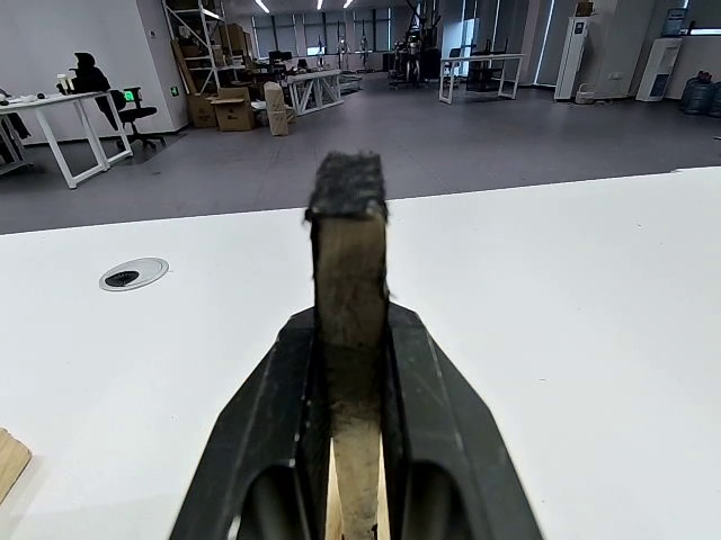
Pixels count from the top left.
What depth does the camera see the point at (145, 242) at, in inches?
It's about 15.0 in away.
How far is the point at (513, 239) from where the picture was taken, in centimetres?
I'd say 35.1 cm.
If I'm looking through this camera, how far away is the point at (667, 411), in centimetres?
Roughly 18.8 cm from the viewpoint.
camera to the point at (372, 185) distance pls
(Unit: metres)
Maybe 0.064 m.
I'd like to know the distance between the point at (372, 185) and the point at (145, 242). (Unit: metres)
About 0.396 m, straight-line.
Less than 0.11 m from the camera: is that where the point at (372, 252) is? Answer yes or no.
yes
